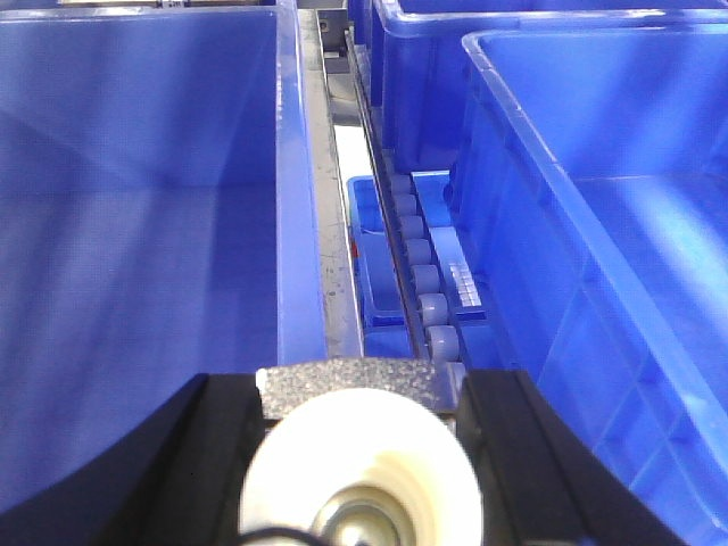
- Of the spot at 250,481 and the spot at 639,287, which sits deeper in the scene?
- the spot at 639,287
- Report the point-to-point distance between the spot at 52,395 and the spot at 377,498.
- about 0.364 meters
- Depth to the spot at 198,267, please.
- about 0.478 meters
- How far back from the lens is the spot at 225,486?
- about 0.083 meters
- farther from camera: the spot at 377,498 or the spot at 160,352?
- the spot at 160,352
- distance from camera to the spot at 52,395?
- about 0.387 meters
